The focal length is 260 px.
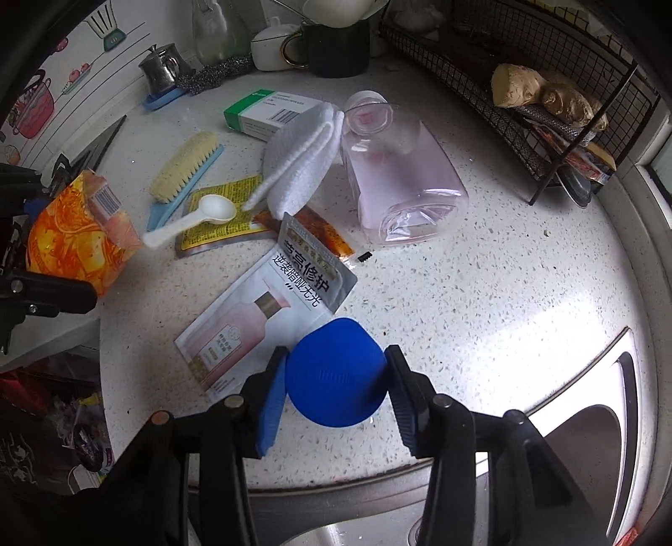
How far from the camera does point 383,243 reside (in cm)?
15.9

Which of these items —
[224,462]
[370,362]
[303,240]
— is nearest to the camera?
[224,462]

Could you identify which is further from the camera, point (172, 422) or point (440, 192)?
point (440, 192)

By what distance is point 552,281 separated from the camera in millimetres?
149

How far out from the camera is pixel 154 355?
0.154m

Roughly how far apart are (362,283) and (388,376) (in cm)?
7.1

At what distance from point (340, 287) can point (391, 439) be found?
96mm

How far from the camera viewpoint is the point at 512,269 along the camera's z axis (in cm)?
15.5

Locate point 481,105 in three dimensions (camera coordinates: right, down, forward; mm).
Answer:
(149, -192, 184)

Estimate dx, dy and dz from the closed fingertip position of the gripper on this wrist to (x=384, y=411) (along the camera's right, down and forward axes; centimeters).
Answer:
(2.6, 3.5, 0.5)

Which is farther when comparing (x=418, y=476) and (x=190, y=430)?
(x=418, y=476)

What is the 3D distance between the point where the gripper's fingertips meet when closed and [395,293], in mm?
55

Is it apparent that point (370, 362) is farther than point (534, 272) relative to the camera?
No

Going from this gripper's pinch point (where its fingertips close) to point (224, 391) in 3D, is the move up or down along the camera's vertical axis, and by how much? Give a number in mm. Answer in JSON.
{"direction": "down", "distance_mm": 31}

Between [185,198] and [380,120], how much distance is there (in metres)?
0.186

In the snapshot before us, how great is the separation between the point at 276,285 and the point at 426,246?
0.345 ft

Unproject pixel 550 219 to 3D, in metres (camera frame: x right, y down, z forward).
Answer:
(0.193, -0.063, 0.166)

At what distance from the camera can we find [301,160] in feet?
0.467

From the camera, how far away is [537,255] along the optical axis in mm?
157

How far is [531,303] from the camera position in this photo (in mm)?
146

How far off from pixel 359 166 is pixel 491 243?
111mm

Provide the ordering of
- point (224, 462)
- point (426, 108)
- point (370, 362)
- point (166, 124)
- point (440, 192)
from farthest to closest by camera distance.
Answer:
1. point (166, 124)
2. point (426, 108)
3. point (440, 192)
4. point (370, 362)
5. point (224, 462)

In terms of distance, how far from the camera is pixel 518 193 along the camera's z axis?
176mm

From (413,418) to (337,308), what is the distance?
9.0 cm

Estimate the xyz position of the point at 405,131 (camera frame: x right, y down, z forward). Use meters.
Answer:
(0.045, -0.107, 0.146)

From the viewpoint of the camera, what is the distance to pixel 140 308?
0.168 meters

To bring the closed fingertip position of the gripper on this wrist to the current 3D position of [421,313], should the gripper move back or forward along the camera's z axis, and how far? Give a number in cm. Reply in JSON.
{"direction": "forward", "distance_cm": 2.2}
